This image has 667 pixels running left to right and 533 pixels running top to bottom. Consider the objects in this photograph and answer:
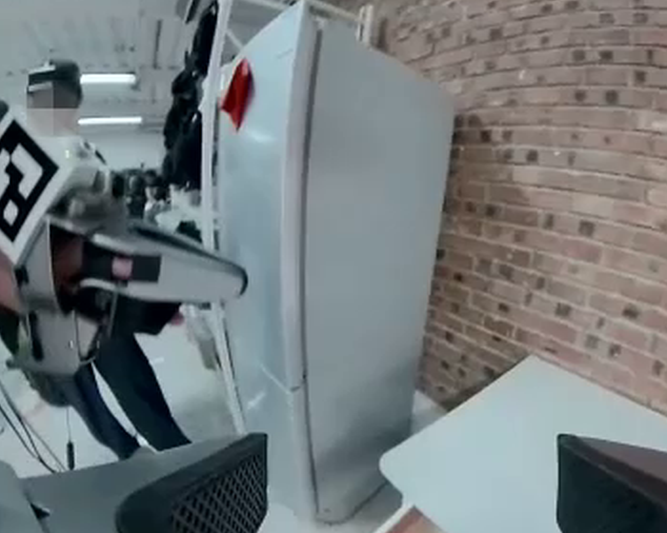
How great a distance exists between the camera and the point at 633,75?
0.38 m

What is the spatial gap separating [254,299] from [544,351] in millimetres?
817

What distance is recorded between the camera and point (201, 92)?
117.2cm

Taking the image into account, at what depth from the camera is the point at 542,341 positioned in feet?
2.15

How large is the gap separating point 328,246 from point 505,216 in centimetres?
51.9

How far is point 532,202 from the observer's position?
0.66 m

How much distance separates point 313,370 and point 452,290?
0.54 m

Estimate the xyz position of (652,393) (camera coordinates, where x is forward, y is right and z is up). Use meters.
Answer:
(0.383, 0.758, -0.301)

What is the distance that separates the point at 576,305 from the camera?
56.9 centimetres

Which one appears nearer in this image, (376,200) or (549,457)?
(549,457)

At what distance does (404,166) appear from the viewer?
72.5cm

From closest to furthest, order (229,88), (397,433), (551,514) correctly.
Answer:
(551,514) → (229,88) → (397,433)

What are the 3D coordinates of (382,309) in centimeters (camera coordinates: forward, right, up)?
(80.6, 13.5, -12.2)

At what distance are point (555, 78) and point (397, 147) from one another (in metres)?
0.48

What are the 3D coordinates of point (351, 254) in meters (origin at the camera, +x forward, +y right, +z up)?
(0.692, 0.042, 0.030)

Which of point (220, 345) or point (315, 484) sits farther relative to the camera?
point (220, 345)

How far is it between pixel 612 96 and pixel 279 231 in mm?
840

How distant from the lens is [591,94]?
48.2 centimetres

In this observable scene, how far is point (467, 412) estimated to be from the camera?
496 millimetres

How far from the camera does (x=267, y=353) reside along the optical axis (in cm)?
73.4

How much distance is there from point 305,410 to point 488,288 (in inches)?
25.45

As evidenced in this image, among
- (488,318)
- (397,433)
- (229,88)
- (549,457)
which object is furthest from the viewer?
(397,433)

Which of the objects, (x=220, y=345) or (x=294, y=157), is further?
(x=220, y=345)
